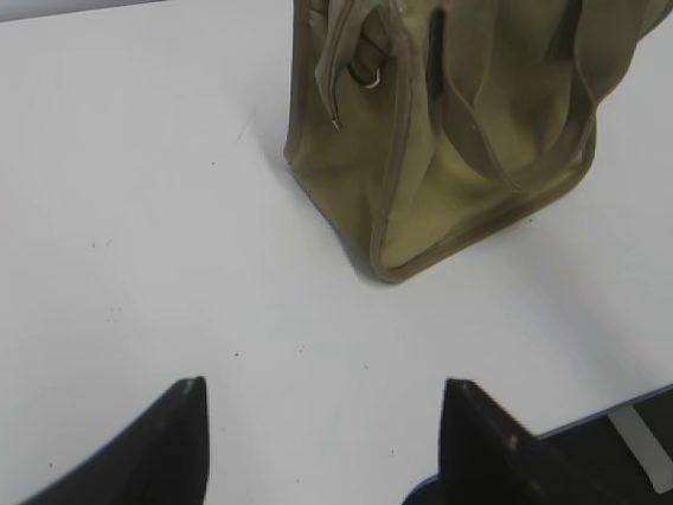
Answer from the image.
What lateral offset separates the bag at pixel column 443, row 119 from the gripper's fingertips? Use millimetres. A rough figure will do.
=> 75 mm right
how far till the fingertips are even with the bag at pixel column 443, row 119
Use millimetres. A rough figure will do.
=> 261 mm
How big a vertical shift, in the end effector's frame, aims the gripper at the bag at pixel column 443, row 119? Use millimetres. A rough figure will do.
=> 28 mm up
